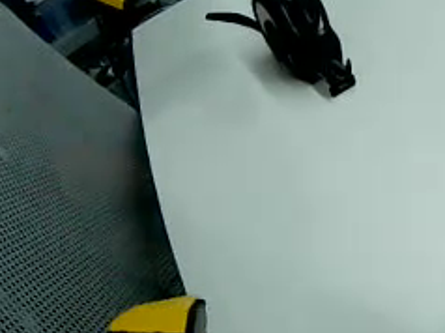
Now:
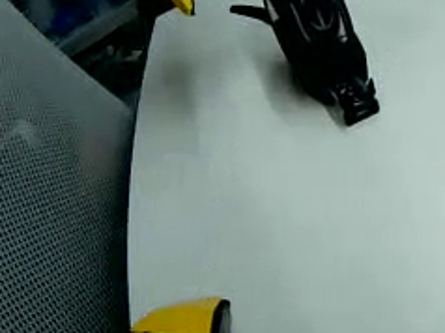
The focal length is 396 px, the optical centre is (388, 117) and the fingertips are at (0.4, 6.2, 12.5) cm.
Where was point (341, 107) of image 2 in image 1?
[326, 82]
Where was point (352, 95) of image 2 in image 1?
[333, 73]
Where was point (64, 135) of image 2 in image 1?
[81, 138]
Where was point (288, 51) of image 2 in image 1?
[276, 46]
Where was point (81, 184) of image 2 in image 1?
[107, 178]
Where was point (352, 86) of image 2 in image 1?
[332, 67]
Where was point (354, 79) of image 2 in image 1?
[332, 61]
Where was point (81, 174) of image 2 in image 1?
[106, 170]
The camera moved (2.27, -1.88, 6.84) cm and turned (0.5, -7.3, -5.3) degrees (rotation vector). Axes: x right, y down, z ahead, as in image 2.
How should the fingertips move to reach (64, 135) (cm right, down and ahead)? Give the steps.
Same point in image 1: (81, 138)
Lens distortion: too large to triangulate
Estimated depth ≈ 22.2 cm
Right of the camera ≈ -24.2 cm
Down from the camera ≈ 1.3 cm
Offset = (right, down, depth) - fingertips = (-24.2, 1.3, 22.2) - (0.4, 6.2, 12.5) = (-24.6, -4.9, 9.7) cm
Would closing now pinch that exact spot? no
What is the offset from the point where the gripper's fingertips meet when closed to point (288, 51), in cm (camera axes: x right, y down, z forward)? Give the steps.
Same point in image 1: (276, 46)
Lens distortion: small
Corrected for the turn = (276, 46) rotated by (-0.5, 7.3, 5.3) degrees = (336, 44)
Disparity in x = 336 - 288 = 48 px
Pixels from centre = 336 - 388 = -52 px
Depth = (focal length * move right - pixels from centre * move ahead) / disparity = (396 * 2.27 - (-52) * 6.84) / 48 = (898.92 - (-355.68)) / 48 = 1254.6 / 48 = 26.1 cm
Right of the camera ≈ -6.8 cm
Down from the camera ≈ -4.5 cm
Offset = (right, down, depth) - fingertips = (-6.8, -4.5, 26.1) - (0.4, 6.2, 12.5) = (-7.2, -10.7, 13.6) cm
Would closing now pinch that exact spot? no
